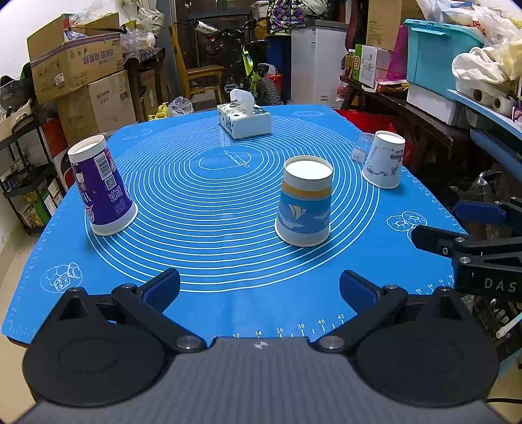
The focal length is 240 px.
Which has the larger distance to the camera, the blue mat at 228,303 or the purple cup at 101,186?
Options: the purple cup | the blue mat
the purple cup
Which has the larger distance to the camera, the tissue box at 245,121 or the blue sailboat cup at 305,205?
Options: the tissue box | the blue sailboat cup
the tissue box
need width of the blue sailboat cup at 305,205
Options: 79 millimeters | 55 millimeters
55 millimeters
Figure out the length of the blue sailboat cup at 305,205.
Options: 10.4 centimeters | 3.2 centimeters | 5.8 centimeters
10.4 centimeters
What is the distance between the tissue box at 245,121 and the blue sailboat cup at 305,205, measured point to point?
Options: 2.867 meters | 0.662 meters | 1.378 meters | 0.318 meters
0.318 meters
